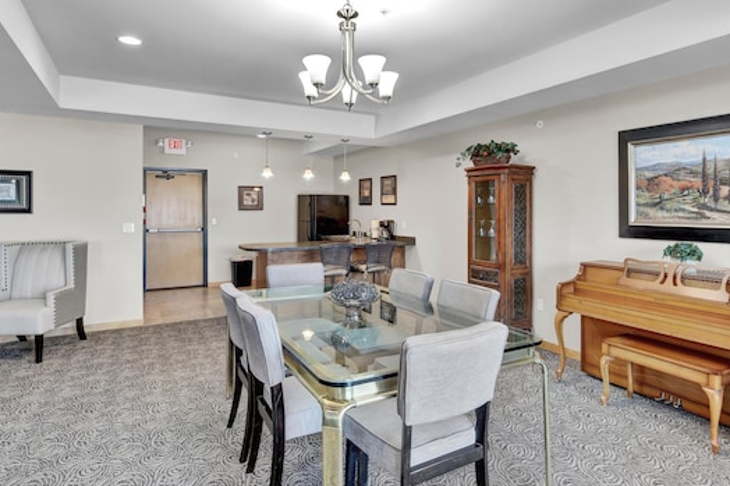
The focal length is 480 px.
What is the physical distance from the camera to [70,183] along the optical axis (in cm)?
513

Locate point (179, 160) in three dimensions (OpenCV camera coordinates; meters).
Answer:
(-2.91, -1.29, 7.68)

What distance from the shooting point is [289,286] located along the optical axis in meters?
3.91

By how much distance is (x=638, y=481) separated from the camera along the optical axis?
91.1 inches

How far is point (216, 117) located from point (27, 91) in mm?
1515

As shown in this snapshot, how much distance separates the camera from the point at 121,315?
216 inches

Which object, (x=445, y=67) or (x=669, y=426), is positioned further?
(x=445, y=67)

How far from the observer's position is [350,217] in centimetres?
809

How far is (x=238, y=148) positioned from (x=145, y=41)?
477cm

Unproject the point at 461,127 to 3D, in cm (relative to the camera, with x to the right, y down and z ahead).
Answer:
(105, -125, 512)

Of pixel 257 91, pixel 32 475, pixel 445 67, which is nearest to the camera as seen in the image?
pixel 32 475

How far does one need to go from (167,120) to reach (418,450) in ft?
13.5

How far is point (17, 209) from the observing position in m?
4.92

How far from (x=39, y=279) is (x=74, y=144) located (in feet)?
4.68

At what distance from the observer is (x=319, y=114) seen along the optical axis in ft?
17.7

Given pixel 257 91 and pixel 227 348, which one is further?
pixel 257 91

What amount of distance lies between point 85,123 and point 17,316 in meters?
2.10

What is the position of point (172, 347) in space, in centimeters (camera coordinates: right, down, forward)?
(-185, 101, 472)

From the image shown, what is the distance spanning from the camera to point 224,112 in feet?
15.9

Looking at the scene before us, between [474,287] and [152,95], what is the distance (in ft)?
11.6

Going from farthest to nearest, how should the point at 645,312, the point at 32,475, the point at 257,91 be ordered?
the point at 257,91 > the point at 645,312 > the point at 32,475

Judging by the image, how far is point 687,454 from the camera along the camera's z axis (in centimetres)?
255
